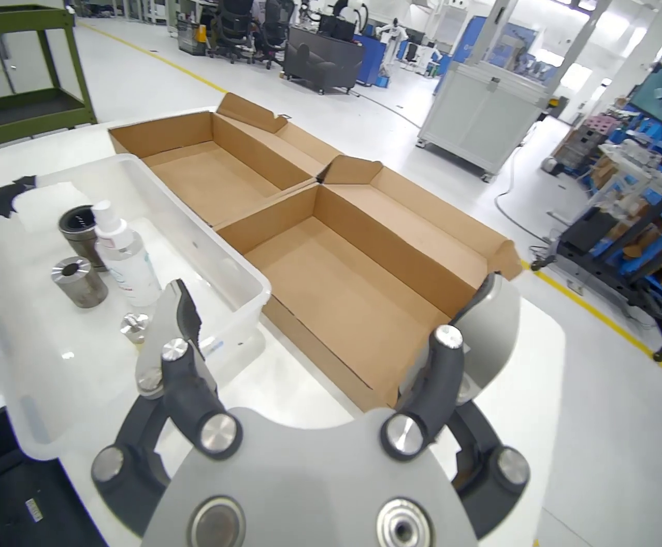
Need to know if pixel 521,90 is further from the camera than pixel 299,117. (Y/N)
N.

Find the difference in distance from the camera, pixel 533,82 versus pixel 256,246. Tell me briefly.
Pixel 533,82 sits deeper in the scene than pixel 256,246, by 1.32 m.

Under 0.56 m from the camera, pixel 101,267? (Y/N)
Y.

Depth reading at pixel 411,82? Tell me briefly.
From the lens, pixel 411,82 is about 4.85 m away.

